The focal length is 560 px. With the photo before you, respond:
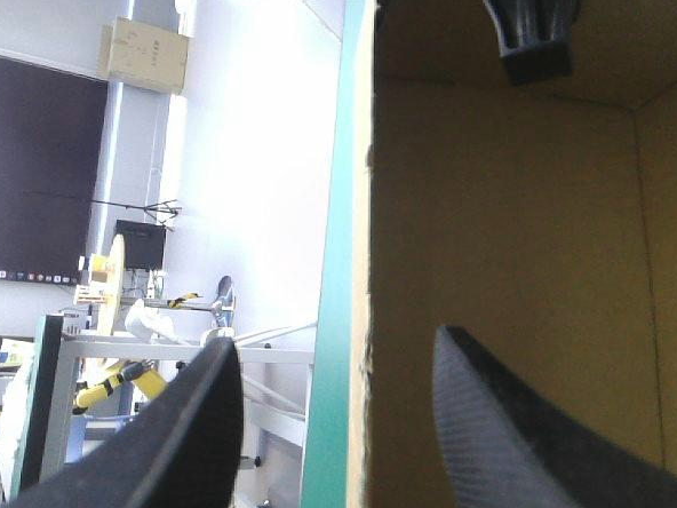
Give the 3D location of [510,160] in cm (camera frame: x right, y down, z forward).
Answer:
(7.3, -3.9, 23.9)

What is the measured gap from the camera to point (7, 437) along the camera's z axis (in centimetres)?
233.0

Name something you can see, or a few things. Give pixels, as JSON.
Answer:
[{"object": "box", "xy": [506, 230]}]

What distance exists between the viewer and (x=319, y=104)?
10.464 feet

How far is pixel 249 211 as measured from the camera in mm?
3956

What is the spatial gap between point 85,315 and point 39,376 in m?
3.497

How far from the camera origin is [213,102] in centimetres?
510.3

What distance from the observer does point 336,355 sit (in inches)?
25.76

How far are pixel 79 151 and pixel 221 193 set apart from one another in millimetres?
1650

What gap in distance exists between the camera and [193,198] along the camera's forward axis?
5.287 meters

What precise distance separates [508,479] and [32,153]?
573.7 cm

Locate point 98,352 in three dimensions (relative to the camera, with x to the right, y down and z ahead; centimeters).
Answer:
(-74.5, 30.7, 177.8)

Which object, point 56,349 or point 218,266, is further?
point 218,266

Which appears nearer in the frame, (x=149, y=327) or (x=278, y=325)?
(x=149, y=327)

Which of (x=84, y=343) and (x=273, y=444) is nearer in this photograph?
(x=84, y=343)

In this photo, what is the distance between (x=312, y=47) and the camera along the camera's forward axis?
3356 mm

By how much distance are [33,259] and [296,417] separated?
3547mm

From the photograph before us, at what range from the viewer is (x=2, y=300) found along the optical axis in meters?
4.859
